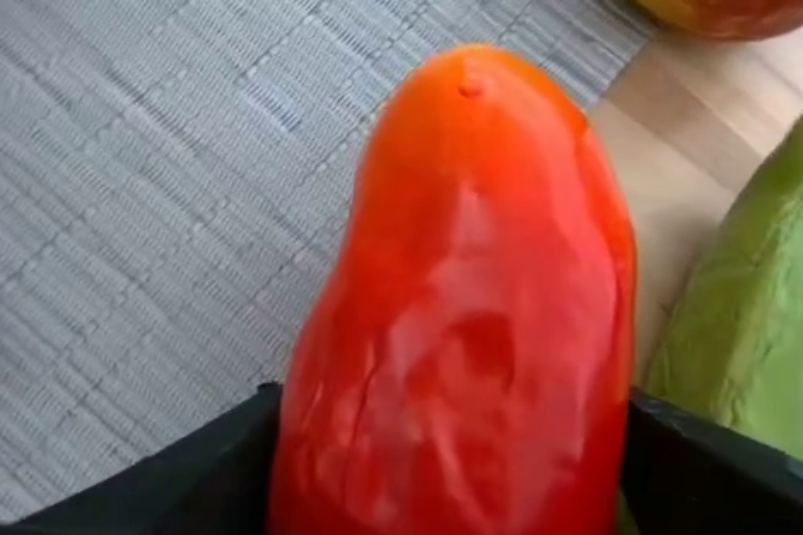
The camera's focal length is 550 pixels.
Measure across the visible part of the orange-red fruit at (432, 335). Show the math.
Physical span ≈ 5.1 cm
Edge pixels: (305, 321), (633, 358)
Span in pixels = √((633 - 305)² + (358 - 321)²) = 330 px
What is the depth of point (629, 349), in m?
0.085
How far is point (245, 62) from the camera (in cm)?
14.1
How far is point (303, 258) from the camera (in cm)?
13.2
